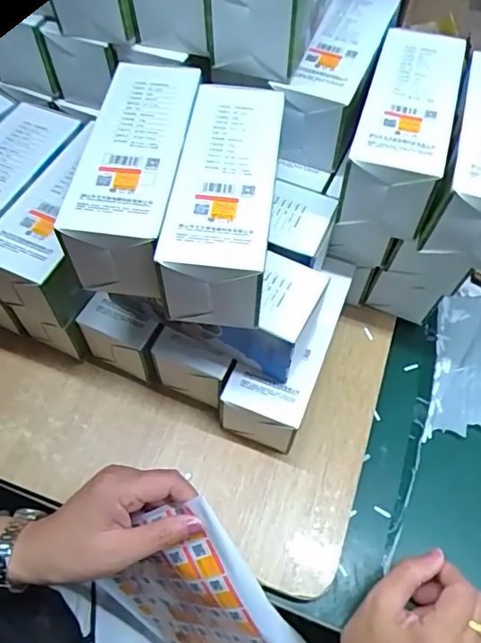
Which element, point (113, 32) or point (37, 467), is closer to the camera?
point (113, 32)

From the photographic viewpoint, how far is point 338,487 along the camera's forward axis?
0.456 meters

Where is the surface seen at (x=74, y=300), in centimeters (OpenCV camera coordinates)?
(-14.2, -1.8, 44.2)

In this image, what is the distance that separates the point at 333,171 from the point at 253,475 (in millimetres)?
281

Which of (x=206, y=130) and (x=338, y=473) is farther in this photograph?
(x=338, y=473)

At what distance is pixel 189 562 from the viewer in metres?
0.410

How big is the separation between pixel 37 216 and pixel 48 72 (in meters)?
0.150

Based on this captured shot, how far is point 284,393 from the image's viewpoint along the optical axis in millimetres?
429

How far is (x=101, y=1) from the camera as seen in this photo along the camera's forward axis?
37.7 cm

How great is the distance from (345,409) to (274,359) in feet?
0.428

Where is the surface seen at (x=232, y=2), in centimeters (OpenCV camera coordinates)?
(-0.5, -21.6, 34.9)

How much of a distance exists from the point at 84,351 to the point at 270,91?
0.947 feet

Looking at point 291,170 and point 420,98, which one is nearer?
point 420,98

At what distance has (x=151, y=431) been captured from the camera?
481 mm

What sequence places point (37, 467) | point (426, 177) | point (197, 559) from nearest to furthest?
point (426, 177) → point (197, 559) → point (37, 467)

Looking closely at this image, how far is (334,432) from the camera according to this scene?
1.592 ft

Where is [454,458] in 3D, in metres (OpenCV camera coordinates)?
(0.204, 0.130, 0.490)

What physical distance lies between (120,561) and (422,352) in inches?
14.26

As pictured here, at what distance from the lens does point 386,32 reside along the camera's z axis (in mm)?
463

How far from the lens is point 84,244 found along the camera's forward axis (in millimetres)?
334

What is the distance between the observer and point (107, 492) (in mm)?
378

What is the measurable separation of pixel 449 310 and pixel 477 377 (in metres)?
0.084

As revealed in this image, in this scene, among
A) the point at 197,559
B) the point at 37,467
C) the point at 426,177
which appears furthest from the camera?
the point at 37,467
